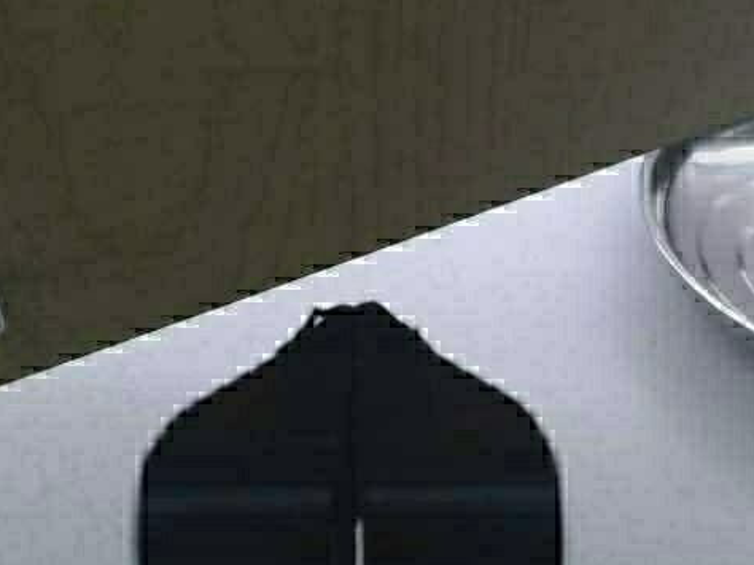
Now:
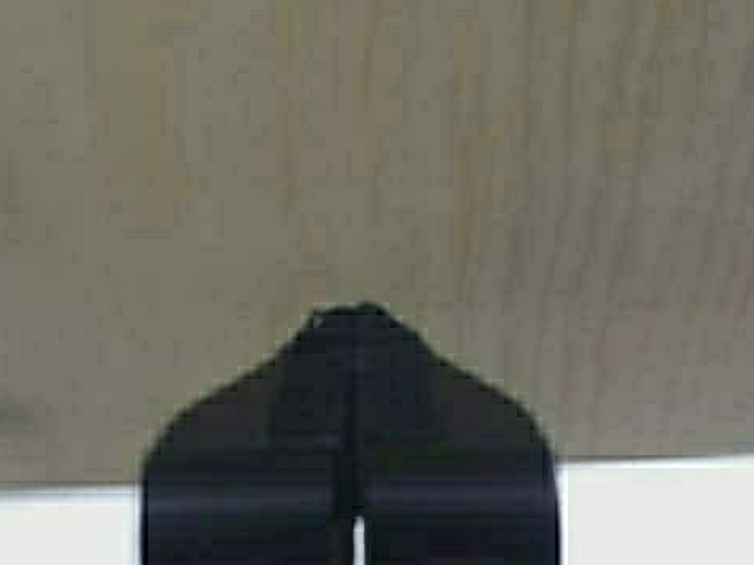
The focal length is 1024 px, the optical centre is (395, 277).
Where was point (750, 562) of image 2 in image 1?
[570, 322]
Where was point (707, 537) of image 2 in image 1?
[535, 307]
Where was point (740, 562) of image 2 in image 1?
[563, 323]
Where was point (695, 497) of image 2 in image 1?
[526, 280]
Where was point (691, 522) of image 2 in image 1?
[522, 298]
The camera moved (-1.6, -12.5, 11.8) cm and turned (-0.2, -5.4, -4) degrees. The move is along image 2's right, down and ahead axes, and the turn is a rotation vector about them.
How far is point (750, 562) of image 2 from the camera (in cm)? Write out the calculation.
Same point in image 1: (570, 322)
Lens distortion: small
With the camera's turn undone = (570, 322) rotated by (0.2, 5.4, 4) degrees = (668, 335)
Disparity in y = 335 - 562 = -227 px
Pixels from centre = 335 - 277 = 58 px
Depth = (focal length · move down - pixels from centre · move ahead) / disparity = (1024 · (-12.5) - 58 · 11.8) / (-227) = (-12800 - 684.4) / (-227) = -13484.4 / (-227) = 59.4 cm
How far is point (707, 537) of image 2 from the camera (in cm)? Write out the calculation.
Same point in image 1: (535, 307)
Lens distortion: small
With the camera's turn undone = (535, 307) rotated by (0.2, 5.4, 4) degrees = (632, 317)
Disparity in y = 317 - 537 = -220 px
Pixels from centre = 317 - 277 = 40 px
Depth = (focal length · move down - pixels from centre · move ahead) / disparity = (1024 · (-12.5) - 40 · 11.8) / (-220) = (-12800 - 472) / (-220) = -13272 / (-220) = 60.3 cm
